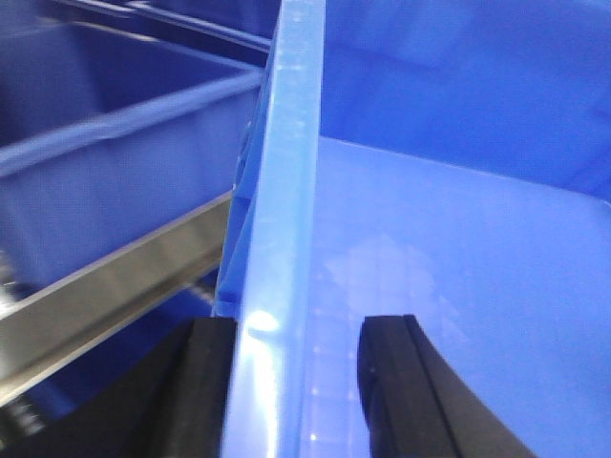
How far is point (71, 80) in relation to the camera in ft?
2.594

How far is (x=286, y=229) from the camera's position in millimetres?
116

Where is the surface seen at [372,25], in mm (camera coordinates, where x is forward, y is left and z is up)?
(276, -46, 107)

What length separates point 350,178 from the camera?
336 mm

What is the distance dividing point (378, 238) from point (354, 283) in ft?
0.125

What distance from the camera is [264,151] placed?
0.439ft

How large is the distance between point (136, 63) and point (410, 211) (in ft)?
1.941

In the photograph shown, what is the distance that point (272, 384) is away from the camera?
0.279 feet

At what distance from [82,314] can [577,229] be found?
1.517 ft

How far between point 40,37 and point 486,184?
70.8 centimetres

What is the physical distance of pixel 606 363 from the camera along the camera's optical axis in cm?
26.3

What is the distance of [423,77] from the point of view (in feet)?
0.989

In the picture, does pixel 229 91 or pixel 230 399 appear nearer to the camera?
pixel 230 399

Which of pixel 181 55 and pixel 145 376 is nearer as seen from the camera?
pixel 145 376

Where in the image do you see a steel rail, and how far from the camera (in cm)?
(115,287), 51.7 cm

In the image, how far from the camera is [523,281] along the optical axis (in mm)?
318

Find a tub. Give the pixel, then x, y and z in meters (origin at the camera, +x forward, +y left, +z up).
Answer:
(96,143), at (0.428, 0.178, 0.058)

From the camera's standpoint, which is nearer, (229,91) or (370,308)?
(370,308)

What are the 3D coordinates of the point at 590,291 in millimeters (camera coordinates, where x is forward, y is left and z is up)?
(326, -203, -57)
